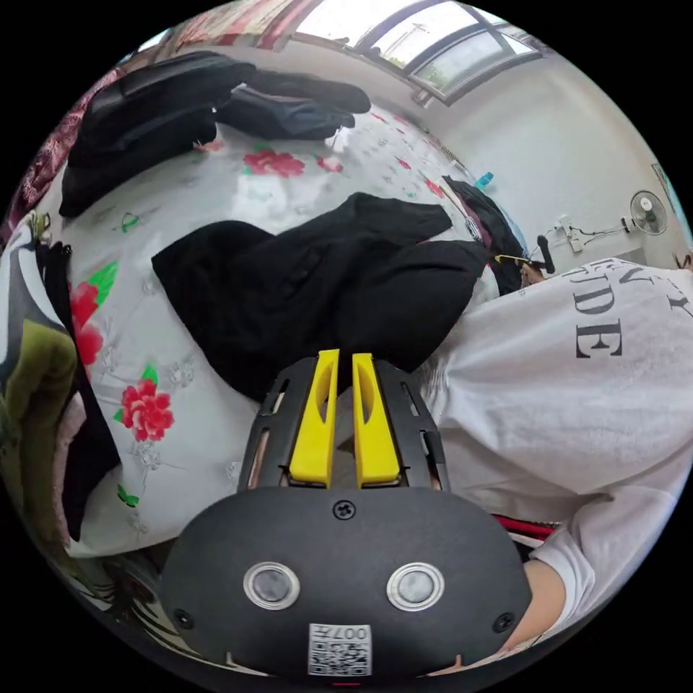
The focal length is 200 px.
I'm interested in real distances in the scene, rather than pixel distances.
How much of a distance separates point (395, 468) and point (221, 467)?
0.225 metres

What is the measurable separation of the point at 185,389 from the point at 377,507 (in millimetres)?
242

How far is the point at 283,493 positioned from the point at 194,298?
0.253 metres

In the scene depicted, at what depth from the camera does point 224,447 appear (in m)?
0.194

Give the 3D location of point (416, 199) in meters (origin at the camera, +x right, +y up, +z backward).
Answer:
(0.226, 0.498, -0.533)

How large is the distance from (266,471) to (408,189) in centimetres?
77.4

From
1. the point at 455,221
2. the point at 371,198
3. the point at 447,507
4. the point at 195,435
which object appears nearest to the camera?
the point at 447,507

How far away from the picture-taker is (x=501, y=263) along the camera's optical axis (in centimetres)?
74.4

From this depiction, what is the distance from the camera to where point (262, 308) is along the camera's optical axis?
0.241 metres

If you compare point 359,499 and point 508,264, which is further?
point 508,264

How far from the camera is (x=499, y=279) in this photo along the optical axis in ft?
2.454

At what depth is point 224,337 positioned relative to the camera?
214 millimetres

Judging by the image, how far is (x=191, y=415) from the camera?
18.5 centimetres

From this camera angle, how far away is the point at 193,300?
20.3 cm

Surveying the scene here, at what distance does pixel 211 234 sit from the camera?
0.698ft

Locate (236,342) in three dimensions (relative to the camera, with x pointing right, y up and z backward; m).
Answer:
(-0.131, 0.012, -0.218)

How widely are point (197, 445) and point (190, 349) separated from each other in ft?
0.369

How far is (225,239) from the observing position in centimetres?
22.3

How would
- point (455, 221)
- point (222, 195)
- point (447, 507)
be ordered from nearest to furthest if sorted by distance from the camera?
point (447, 507) → point (222, 195) → point (455, 221)

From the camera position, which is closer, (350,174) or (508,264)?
(350,174)

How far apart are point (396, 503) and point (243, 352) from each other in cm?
22.3

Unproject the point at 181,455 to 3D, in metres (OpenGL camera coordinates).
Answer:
(-0.190, -0.117, -0.166)

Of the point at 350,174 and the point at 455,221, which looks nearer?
the point at 350,174
